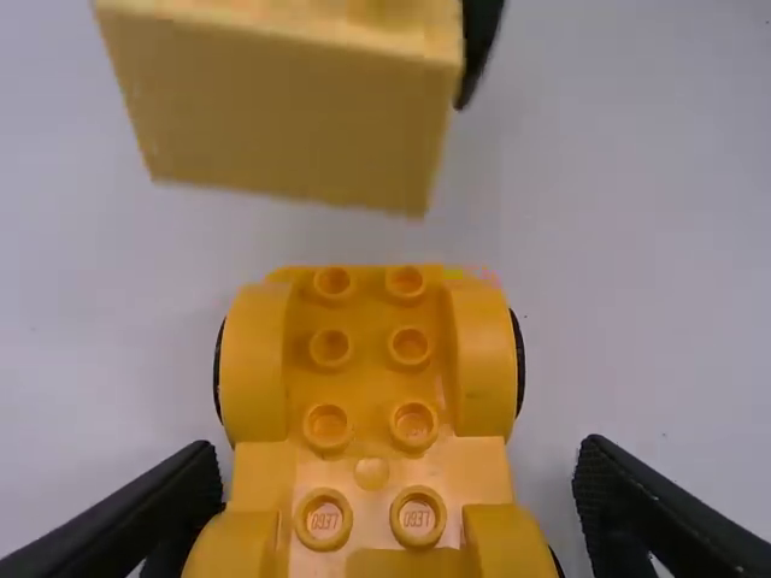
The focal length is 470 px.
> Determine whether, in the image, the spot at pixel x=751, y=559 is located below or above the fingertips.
below
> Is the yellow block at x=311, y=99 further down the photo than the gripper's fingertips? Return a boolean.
false
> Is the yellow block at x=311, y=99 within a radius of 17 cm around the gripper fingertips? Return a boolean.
true
